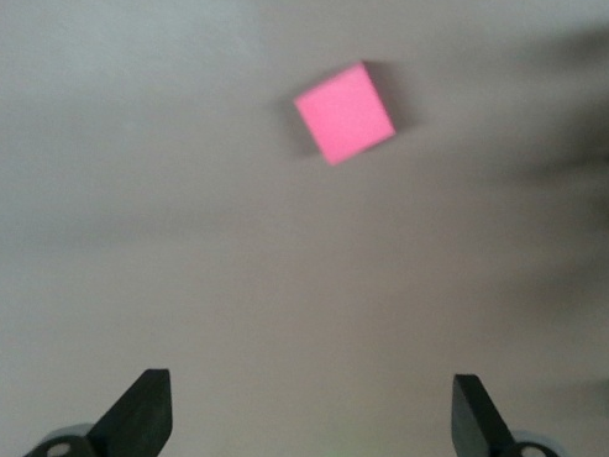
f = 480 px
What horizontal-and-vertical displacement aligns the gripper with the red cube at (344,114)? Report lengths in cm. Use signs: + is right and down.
[1.1, -12.6]

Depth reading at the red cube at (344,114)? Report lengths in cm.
37.9

